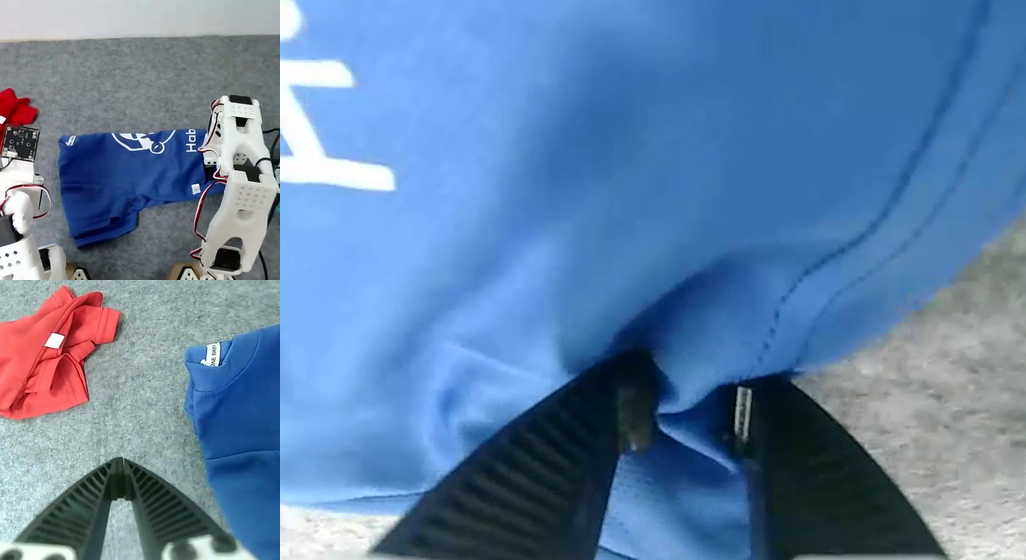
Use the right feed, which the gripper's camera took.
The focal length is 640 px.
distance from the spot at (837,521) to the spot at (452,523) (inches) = 2.0
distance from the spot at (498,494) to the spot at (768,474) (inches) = 1.5
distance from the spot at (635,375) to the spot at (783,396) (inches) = 1.1
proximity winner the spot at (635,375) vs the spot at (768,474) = spot at (768,474)
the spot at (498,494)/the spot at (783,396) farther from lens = spot at (783,396)
